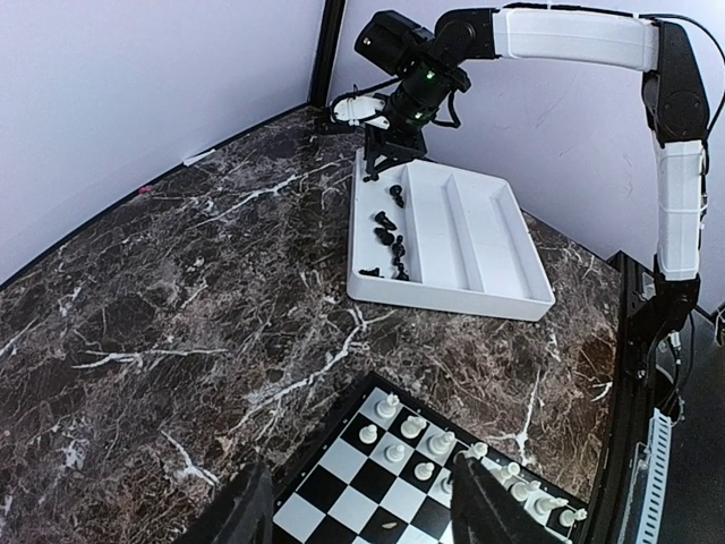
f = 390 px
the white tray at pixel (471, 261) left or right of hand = right
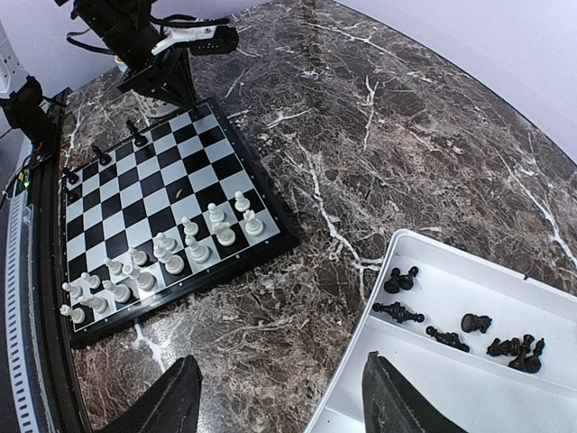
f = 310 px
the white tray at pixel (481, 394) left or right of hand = right
